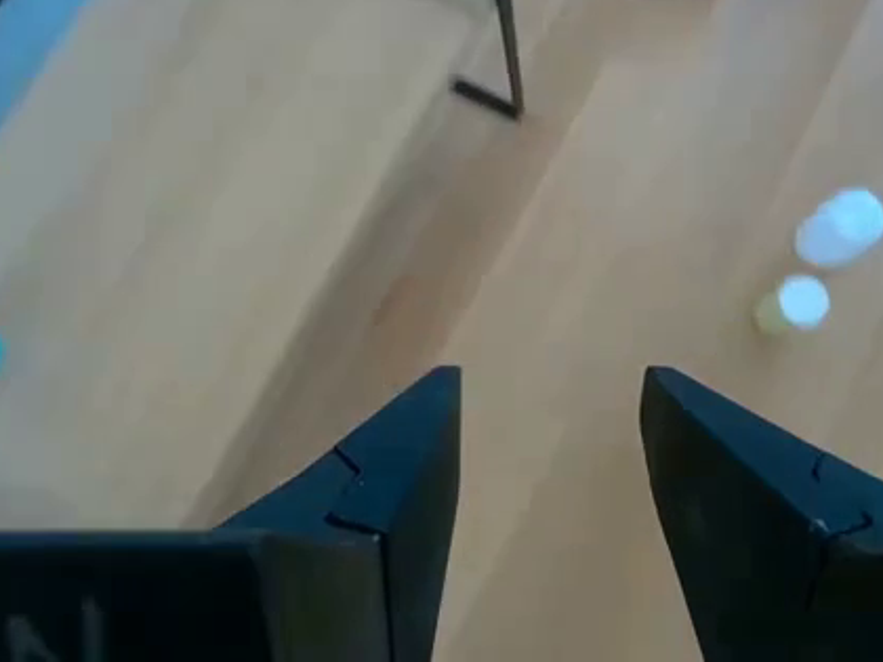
[request] After turning this image 90 degrees to the right, is the white bottle located at column 839, row 234 in the top or bottom half?
[reply] bottom
[request] Sharing only one half of the picture, left or right, which half would mostly show the white bottle located at column 839, row 234?
[reply] right
